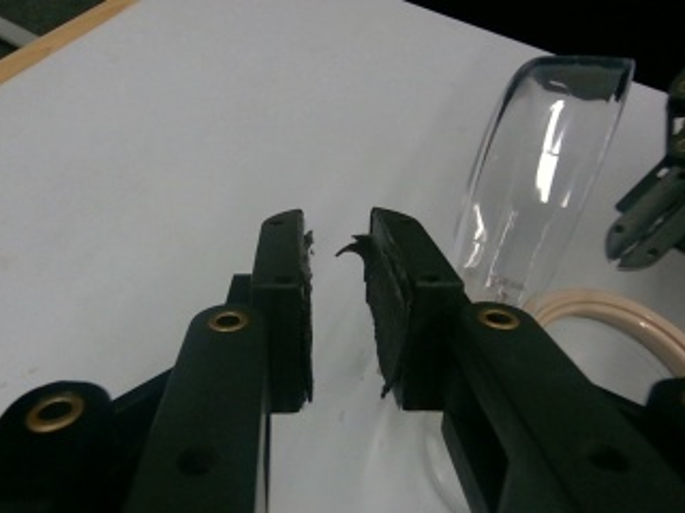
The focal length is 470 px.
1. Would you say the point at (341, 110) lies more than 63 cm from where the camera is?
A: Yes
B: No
B
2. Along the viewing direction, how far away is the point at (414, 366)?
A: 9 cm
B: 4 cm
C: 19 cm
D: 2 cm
A
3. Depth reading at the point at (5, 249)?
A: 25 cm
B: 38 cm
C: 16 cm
A
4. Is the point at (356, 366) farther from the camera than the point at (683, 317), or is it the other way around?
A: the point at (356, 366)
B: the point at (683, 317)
B
